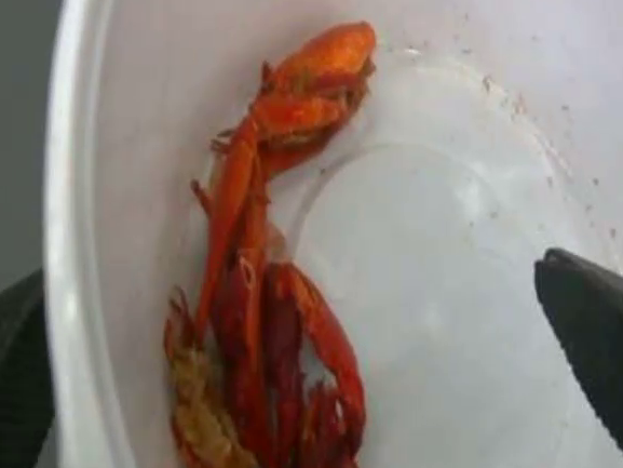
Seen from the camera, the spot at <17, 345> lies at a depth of 3.2in.
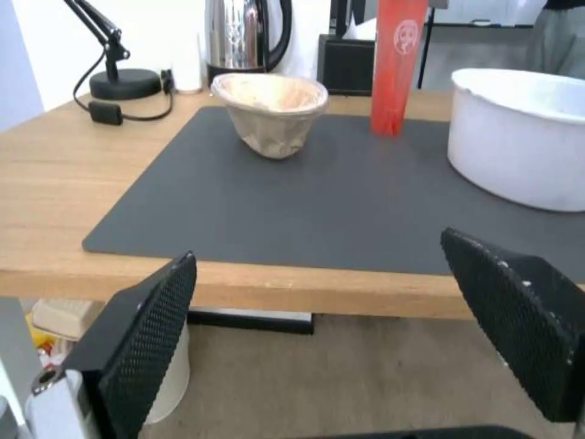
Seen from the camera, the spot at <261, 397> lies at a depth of 39.3in.
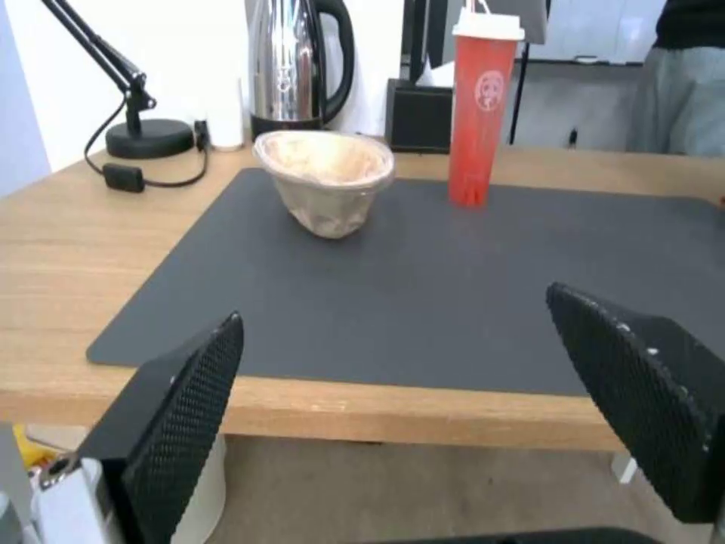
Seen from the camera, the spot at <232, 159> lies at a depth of 26.4in.
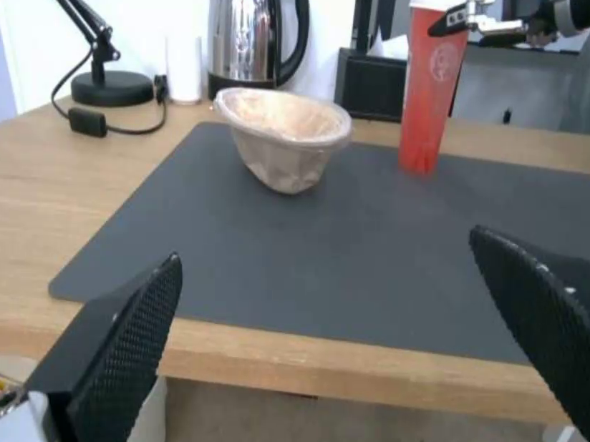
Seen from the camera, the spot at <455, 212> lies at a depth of 17.3in.
